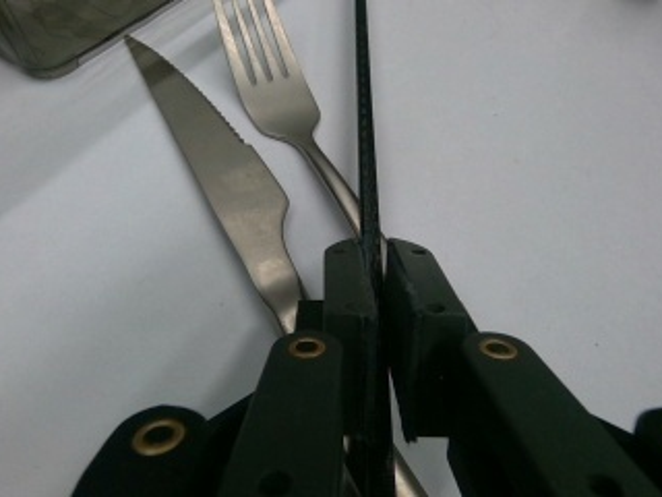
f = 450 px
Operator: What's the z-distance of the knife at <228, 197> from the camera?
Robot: 132 mm
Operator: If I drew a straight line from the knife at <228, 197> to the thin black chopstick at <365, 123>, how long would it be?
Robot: 50 mm
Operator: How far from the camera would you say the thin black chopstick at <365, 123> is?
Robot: 144 mm
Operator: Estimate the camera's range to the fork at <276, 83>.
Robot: 156 mm
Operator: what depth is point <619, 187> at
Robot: 150 mm
